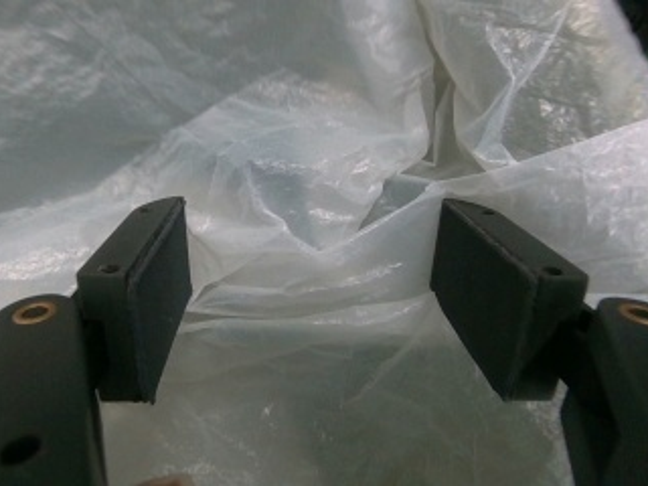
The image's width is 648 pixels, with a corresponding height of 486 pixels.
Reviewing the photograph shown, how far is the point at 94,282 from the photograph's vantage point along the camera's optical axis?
72 millimetres

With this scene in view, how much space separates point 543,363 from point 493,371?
1.0cm

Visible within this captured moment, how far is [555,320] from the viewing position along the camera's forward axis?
8.0 centimetres

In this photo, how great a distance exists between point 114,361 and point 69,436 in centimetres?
2.8

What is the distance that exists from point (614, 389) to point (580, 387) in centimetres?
1.2

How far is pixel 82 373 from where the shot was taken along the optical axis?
0.058m

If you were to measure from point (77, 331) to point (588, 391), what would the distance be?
0.270 ft

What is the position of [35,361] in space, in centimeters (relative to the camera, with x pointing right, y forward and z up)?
(-4.1, 5.9, -1.7)

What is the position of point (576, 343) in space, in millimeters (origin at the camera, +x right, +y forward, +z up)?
(43, 78, -17)

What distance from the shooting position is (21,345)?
0.062m

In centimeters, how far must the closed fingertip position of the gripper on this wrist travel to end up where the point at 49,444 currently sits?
7.2

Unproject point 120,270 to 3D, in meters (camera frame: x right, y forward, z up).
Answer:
(-0.035, 0.074, -0.005)

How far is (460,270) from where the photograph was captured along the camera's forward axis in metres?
0.104

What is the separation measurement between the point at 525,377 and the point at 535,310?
1.4 centimetres

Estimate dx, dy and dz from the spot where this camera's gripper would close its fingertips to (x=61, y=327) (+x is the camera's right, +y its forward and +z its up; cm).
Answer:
(-3.7, -4.1, -1.8)

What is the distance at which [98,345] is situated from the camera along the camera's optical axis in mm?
74

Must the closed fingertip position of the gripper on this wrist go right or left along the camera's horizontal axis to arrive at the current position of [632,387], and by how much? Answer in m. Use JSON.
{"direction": "right", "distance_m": 0.045}

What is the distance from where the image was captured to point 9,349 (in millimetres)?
61

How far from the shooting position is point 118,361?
0.076 meters

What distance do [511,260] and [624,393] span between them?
0.096ft

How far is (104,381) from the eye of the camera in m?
0.076
